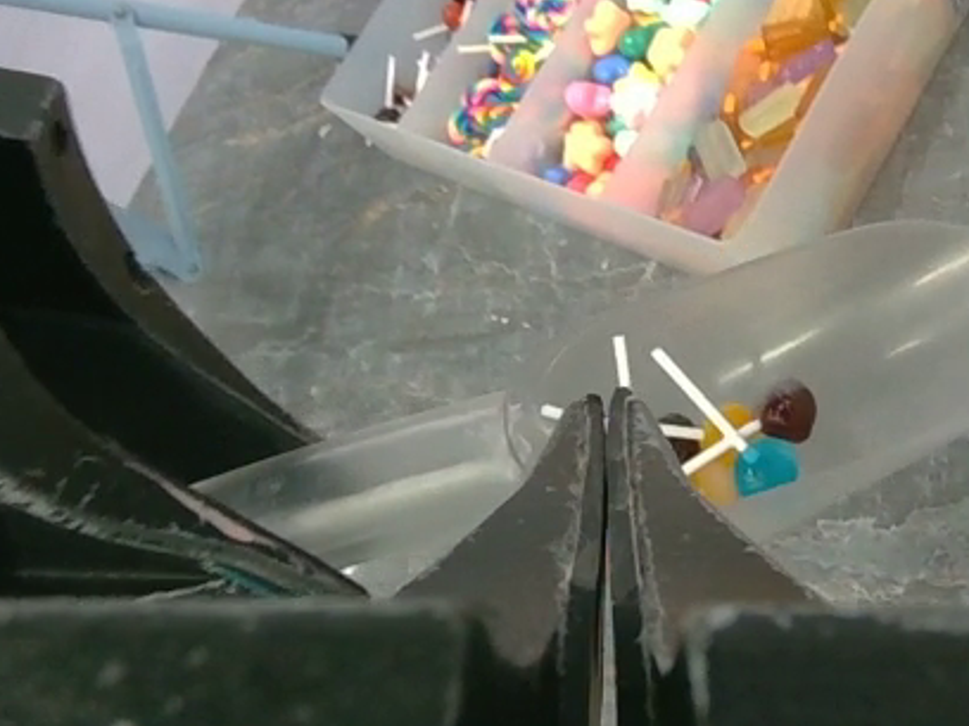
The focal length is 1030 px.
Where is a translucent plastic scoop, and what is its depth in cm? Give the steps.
Location: (922, 319)
Edge pixels: (760, 260), (844, 497)
Apparent size = √((844 − 760)² + (497 − 260)²) = 251 px
Actual size ≈ 5.4 cm
Depth = focal length × actual size / apparent size = 1030 × 5.4 / 251 = 22.2 cm
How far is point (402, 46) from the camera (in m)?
0.56
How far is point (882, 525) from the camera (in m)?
0.34
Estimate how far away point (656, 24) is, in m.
0.45
